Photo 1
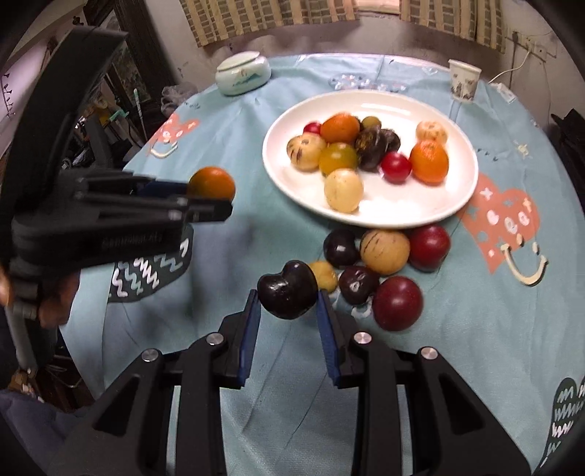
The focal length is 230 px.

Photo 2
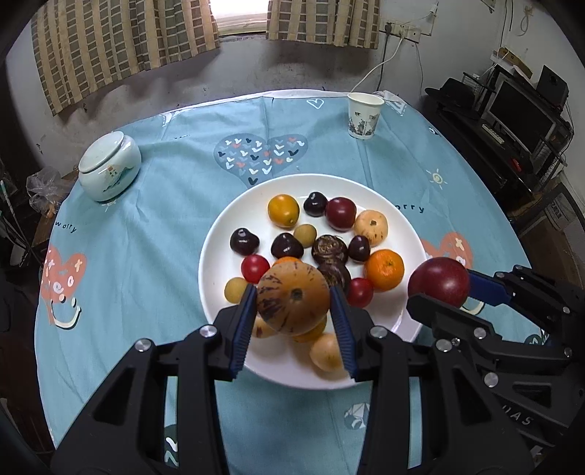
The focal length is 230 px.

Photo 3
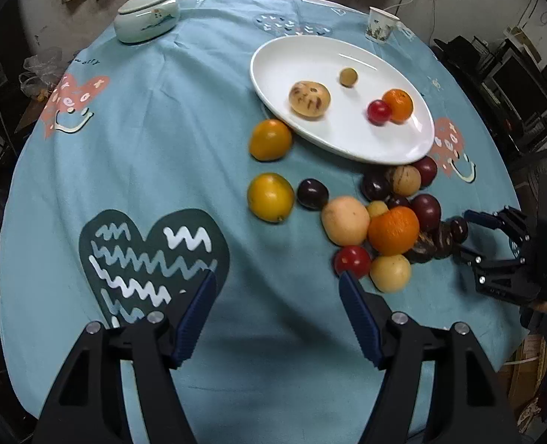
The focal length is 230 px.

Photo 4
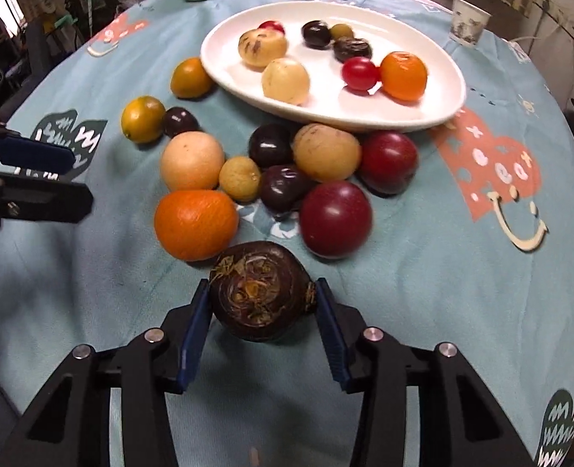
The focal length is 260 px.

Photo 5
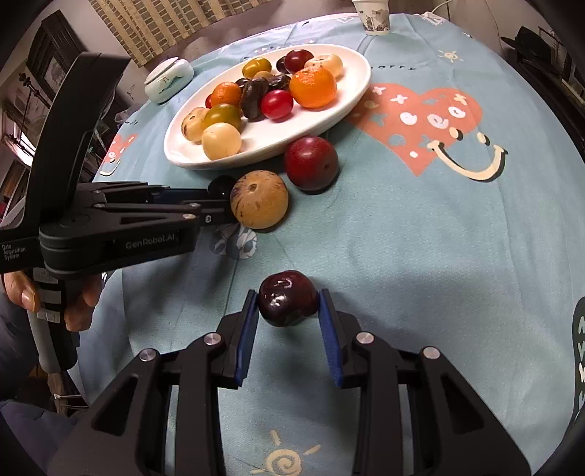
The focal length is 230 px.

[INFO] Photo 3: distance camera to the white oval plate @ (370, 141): 24cm.
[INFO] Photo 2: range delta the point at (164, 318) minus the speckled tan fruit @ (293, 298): 10cm.
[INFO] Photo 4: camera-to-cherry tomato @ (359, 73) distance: 17cm.
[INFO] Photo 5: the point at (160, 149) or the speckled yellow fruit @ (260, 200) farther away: The point at (160, 149).
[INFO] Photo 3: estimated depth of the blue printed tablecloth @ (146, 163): 20cm.
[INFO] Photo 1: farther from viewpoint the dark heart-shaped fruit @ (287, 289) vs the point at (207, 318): The point at (207, 318).
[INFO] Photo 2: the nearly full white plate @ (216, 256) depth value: 24cm.
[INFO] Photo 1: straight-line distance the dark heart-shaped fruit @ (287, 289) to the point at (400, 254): 10cm.
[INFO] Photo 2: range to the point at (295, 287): 11cm.
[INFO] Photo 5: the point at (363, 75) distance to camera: 17cm.
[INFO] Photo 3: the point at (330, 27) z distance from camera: 35cm.
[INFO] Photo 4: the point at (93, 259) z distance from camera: 14cm.
